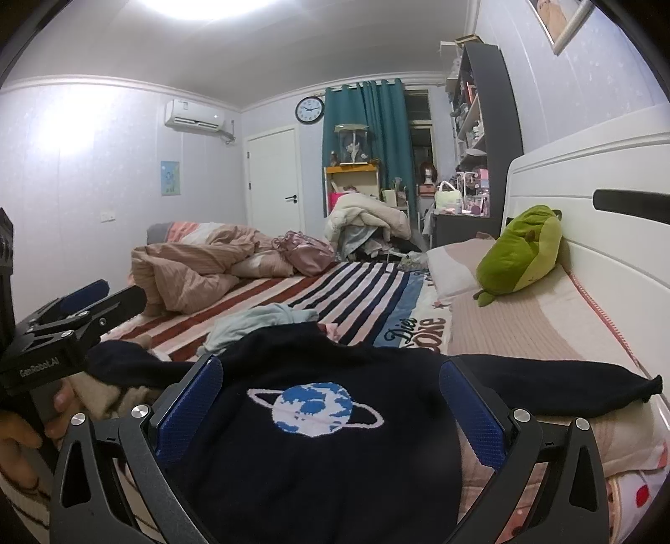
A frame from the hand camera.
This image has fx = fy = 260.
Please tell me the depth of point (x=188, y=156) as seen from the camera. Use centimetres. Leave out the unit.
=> 252.3
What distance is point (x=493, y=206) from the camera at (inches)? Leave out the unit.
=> 49.0
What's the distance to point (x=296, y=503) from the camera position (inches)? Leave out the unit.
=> 9.1
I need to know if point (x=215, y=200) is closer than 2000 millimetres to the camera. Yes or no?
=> no
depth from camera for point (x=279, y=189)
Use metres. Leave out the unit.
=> 3.405
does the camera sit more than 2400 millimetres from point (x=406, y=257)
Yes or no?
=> no
